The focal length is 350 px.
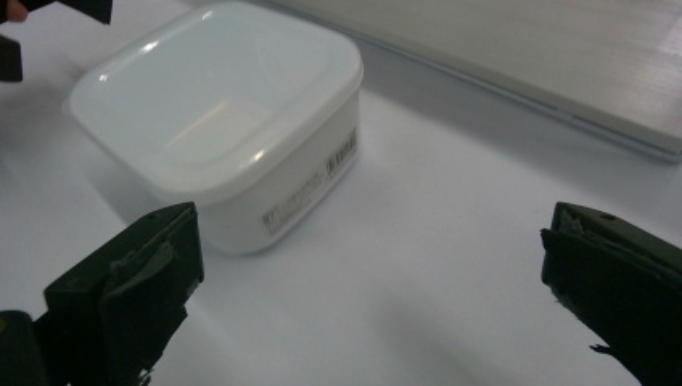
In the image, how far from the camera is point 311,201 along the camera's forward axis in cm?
18.0

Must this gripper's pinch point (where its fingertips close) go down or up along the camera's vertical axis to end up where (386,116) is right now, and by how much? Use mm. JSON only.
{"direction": "up", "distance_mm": 56}

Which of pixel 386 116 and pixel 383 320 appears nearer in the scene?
pixel 383 320

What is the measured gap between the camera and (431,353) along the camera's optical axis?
0.144m

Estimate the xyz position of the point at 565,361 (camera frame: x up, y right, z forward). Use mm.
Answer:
(-67, 89, 137)

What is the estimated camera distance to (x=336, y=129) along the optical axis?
0.164m

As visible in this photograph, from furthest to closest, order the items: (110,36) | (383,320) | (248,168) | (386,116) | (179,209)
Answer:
(110,36), (386,116), (383,320), (248,168), (179,209)

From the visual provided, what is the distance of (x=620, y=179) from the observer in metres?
0.181

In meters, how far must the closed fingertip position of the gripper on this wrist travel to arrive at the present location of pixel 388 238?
0.069

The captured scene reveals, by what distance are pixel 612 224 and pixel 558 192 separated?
0.395 ft

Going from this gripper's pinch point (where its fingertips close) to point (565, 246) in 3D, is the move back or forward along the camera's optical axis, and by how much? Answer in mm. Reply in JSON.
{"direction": "back", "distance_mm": 33}

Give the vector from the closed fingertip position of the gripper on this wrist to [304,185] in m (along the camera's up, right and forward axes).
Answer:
(0.010, -0.026, 0.054)

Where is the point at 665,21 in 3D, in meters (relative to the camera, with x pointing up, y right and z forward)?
(0.112, 0.213, 0.229)

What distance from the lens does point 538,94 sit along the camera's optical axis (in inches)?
8.19

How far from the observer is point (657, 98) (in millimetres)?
190

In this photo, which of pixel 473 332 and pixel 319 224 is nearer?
pixel 473 332

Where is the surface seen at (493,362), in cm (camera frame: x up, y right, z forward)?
(-6.8, 6.1, 14.0)

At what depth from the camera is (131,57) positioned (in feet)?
0.603

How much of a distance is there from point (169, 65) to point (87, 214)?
10.2cm

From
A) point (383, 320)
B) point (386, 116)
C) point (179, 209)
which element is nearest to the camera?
point (179, 209)

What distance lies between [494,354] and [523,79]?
0.159 metres

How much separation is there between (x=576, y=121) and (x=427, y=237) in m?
0.116

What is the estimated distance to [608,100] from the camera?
193 millimetres

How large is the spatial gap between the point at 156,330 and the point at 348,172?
14.8 centimetres

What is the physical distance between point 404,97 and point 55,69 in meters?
0.304

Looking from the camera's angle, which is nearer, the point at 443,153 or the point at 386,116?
the point at 443,153

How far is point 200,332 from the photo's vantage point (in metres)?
0.160
